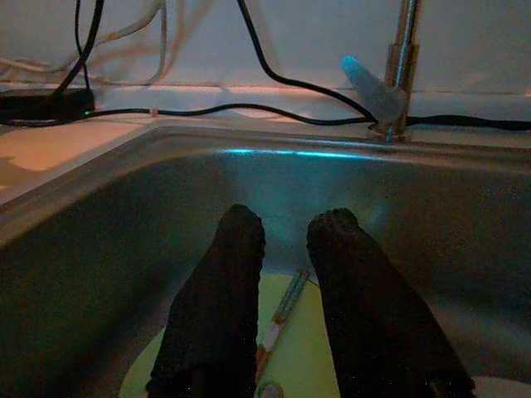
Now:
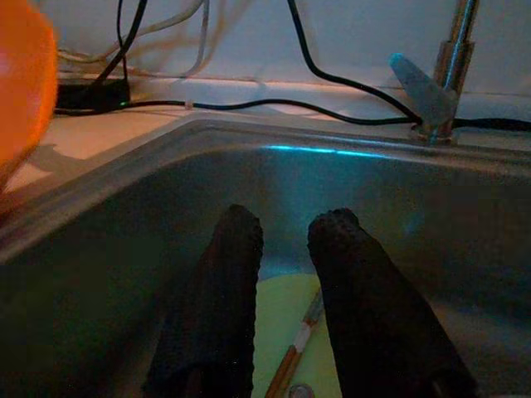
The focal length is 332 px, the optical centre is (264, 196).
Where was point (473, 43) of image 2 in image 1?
[417, 45]
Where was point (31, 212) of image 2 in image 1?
out of view
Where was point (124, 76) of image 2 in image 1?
[85, 85]
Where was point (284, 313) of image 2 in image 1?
hidden
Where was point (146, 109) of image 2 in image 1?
[110, 117]
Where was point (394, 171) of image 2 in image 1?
[353, 169]
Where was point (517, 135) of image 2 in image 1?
[467, 130]
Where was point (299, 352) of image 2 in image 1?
[267, 351]
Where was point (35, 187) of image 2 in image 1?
out of view
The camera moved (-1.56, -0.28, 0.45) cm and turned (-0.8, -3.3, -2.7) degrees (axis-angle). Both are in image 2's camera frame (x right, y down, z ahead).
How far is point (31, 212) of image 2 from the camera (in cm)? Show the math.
Same point in image 1: out of view, so can't triangulate
Estimated depth ≈ 22.1 cm
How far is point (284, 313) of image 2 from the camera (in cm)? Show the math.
Same point in image 1: hidden, so can't triangulate
Estimated depth ≈ 33.5 cm
